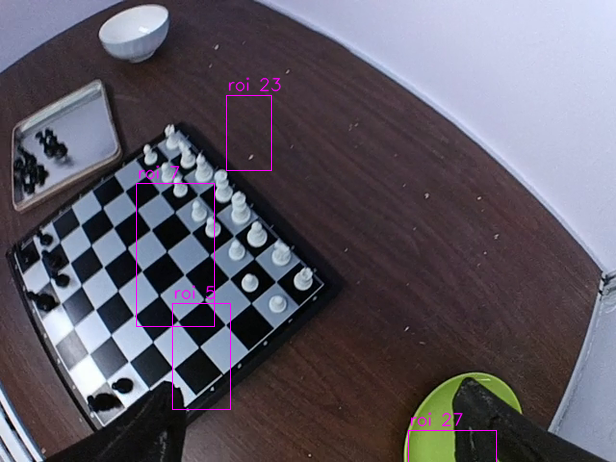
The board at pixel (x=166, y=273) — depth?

12 in

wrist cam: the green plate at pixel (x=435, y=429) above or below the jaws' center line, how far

Down: 8 in

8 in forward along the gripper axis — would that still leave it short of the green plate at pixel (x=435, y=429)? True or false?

False

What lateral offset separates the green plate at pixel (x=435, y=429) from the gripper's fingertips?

Right: 5 in

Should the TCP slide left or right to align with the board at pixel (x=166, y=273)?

Left

